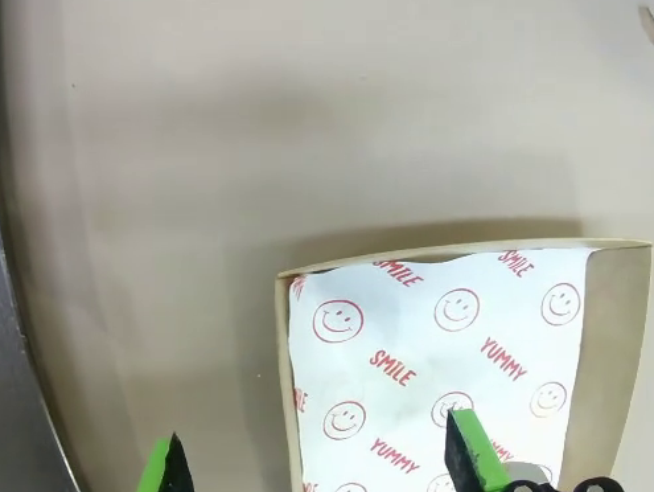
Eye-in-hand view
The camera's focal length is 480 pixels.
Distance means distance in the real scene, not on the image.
> Could you work out the distance between the spot at (609, 385) and the spot at (230, 351)?
0.157 m
> For this image, determine the depth of the spot at (445, 130).
0.161 m
> distance from camera to the spot at (609, 385)?
0.171 m
> Give me the range from the camera to the spot at (205, 206).
0.163 m
> Estimate the distance between the camera and the spot at (444, 236).
0.170 m
> Let me know whether the spot at (513, 331) is farther from the camera than 0.3 m. Answer yes or no.
no
